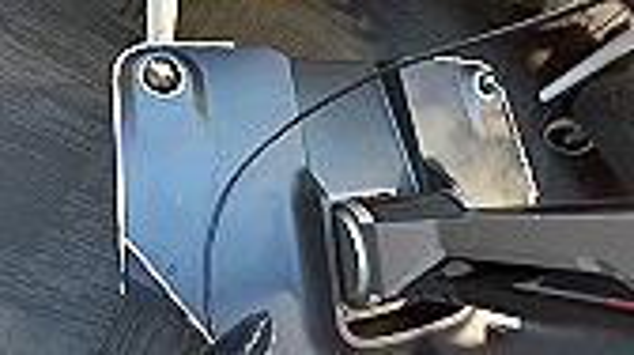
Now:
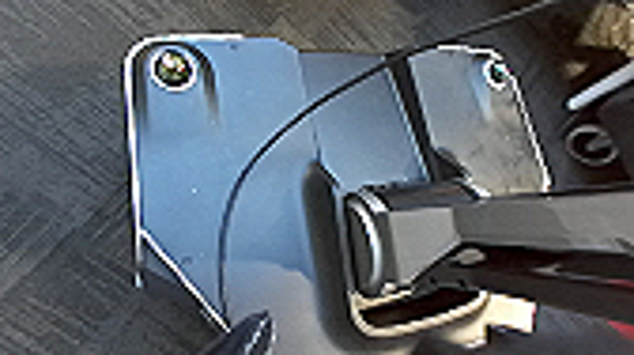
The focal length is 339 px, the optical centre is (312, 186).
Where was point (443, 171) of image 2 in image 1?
[432, 182]
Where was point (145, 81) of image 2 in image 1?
moved
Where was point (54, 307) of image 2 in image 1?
out of view
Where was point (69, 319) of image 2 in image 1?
out of view
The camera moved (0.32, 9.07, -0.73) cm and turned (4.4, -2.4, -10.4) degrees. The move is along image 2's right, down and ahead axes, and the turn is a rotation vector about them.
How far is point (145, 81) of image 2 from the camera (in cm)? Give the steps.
Same point in image 1: it moved, so can't triangulate
Depth by eye ≈ 38.9 cm
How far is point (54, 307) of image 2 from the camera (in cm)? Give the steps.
Same point in image 1: out of view, so can't triangulate
Depth by eye ≈ 57.2 cm
